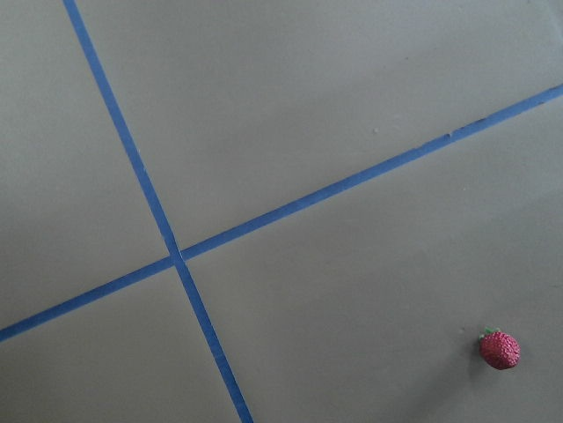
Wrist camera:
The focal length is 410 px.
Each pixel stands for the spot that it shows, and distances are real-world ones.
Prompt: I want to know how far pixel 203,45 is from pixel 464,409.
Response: 400 mm

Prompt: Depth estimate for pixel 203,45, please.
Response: 370 mm

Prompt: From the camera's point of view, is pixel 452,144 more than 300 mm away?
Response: Yes

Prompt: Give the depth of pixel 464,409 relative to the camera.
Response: 361 mm

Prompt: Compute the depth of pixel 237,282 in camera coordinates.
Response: 364 mm

